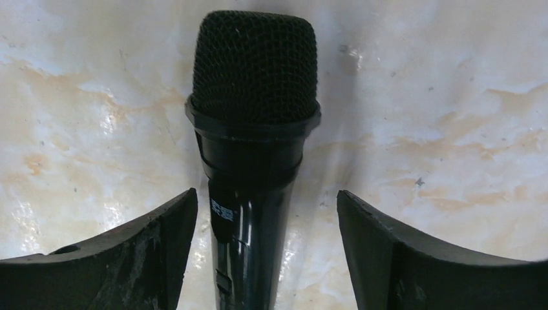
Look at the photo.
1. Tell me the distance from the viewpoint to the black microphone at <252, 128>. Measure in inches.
3.6 inches
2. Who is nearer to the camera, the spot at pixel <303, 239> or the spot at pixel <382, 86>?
the spot at pixel <382, 86>
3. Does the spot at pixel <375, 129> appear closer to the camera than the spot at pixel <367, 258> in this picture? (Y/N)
N
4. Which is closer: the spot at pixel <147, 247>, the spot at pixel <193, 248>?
the spot at pixel <147, 247>
